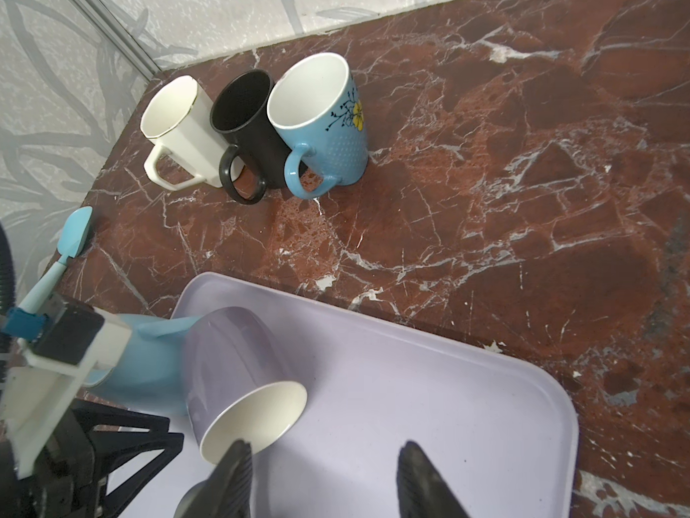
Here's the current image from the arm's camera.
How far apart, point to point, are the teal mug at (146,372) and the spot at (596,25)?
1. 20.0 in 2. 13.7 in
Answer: 1
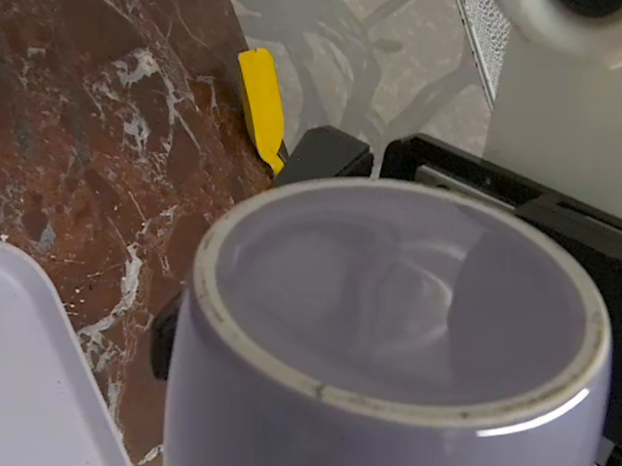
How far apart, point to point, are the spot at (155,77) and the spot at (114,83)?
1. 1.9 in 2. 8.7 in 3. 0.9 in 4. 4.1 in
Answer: 1
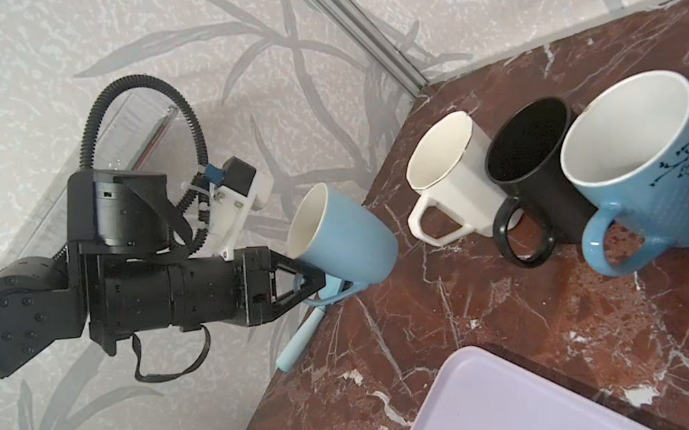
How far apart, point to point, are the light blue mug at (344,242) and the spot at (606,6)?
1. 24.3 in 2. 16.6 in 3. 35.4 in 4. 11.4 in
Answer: 2
